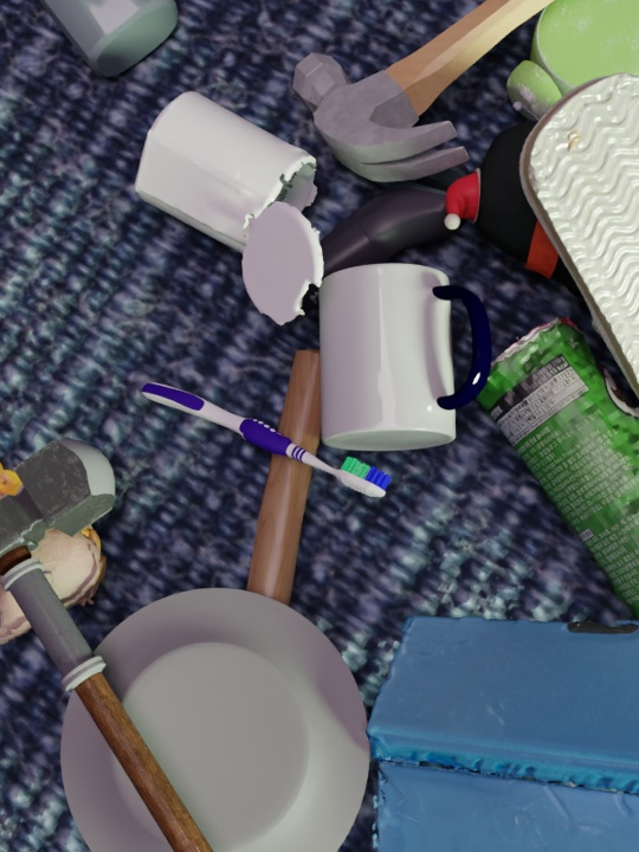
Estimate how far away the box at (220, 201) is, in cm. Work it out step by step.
Edge pixels: (154, 121), (322, 282)
True size ≈ 14.3 cm
Apparent size = √((322 - 154)² + (282 - 121)²) = 233 px
Focal length ≈ 1090 px
Depth = focal length × true size / apparent size = 1090 × 14.3 / 233 = 66.9 cm
